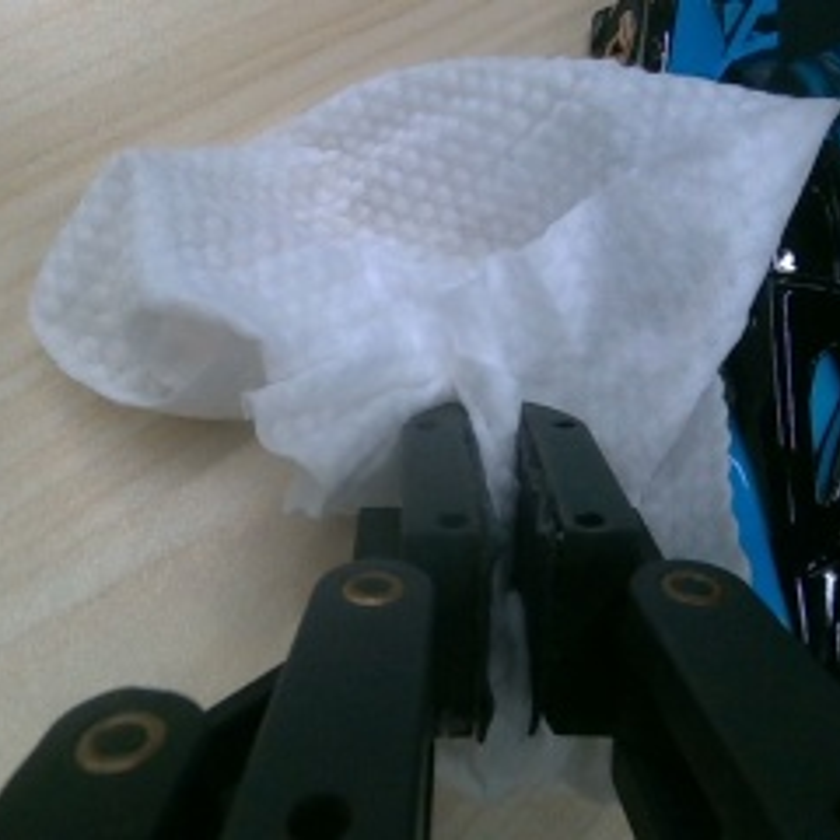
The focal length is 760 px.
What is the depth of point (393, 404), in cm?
9.0
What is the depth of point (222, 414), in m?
0.11
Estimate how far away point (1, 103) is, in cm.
12.3
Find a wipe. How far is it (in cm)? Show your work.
Pixel: (484, 239)
Endpoints: (63, 233), (739, 327)
Size in pixels = √((739 − 63)² + (327 − 233)²) = 683 px
Physical size ≈ 8.4 cm
Distance from the camera = focal length × physical size / size in pixels = 760 × 8.4 / 683 = 9.3 cm
